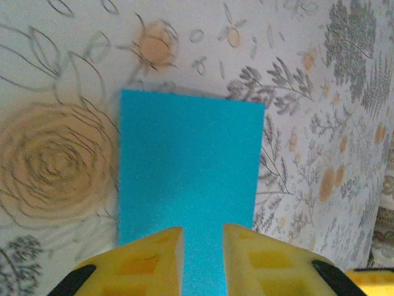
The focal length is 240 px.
1. Q: in the gripper's frame, how should the end effector translate to align with the paper located at (187, 160)? I need it in m.
0.007m left / 0.019m up.
